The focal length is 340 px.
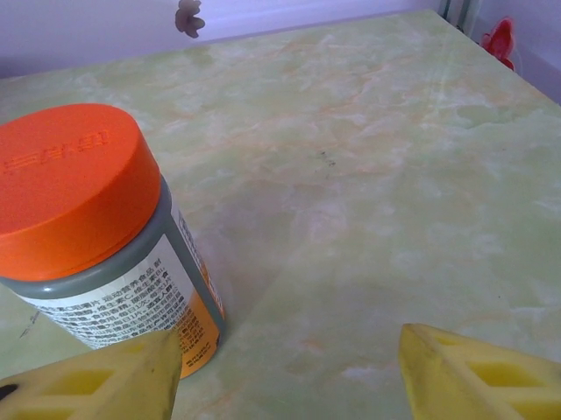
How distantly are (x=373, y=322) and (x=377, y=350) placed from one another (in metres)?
0.013

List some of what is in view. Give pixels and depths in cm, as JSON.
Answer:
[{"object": "orange-capped bottle", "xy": [97, 236], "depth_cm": 8.0}]

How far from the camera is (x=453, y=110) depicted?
0.263m

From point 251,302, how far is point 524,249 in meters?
0.146

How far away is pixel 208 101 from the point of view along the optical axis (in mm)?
300

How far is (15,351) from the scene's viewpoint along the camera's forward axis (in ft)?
0.541

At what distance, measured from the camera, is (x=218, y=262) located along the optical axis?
189mm

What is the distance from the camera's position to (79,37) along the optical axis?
0.375 m

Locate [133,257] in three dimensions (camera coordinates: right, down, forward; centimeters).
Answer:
(-4.0, 1.3, 9.1)

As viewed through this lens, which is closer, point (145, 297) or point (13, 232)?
point (13, 232)

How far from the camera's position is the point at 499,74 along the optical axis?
0.957 ft

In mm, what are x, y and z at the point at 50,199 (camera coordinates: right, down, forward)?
(-52, -3, 75)

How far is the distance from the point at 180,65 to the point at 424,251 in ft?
0.996

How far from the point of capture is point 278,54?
13.75 inches

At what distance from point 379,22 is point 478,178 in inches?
10.15

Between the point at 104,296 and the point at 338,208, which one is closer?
the point at 104,296

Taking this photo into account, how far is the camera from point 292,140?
255 mm

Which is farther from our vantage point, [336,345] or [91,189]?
[336,345]
